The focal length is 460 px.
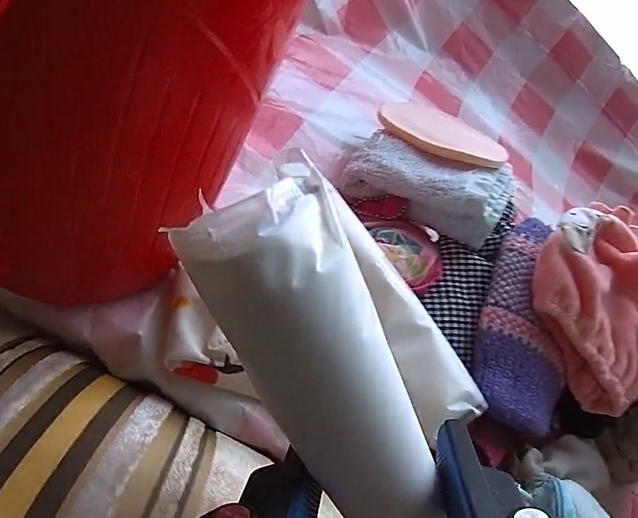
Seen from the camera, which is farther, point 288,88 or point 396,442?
point 288,88

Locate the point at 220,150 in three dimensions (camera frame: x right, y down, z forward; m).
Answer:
(-0.032, -0.035, 0.143)

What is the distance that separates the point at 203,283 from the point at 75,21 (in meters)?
0.06

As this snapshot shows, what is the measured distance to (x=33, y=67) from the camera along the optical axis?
0.268 ft

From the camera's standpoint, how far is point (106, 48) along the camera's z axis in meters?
0.09

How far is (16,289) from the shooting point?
150mm

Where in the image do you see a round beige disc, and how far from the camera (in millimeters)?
[440, 141], 281 millimeters

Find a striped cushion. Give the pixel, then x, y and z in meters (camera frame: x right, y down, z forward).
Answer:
[14, 466], at (-0.092, 0.057, 0.104)

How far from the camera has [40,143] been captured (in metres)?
0.10

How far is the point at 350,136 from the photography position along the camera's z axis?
1.072ft

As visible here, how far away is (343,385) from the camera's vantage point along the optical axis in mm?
80

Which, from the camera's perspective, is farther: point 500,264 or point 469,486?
point 500,264

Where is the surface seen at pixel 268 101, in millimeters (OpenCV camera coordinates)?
(-36, -108, 302)

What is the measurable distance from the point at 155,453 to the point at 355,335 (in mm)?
101

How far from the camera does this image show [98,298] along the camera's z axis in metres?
0.17

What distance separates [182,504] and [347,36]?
414 millimetres

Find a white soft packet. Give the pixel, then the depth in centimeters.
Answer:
[335,331], 7.8 centimeters

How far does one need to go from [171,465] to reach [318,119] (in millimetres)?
251

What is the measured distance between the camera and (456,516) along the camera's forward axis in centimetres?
7.9

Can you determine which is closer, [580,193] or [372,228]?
[372,228]
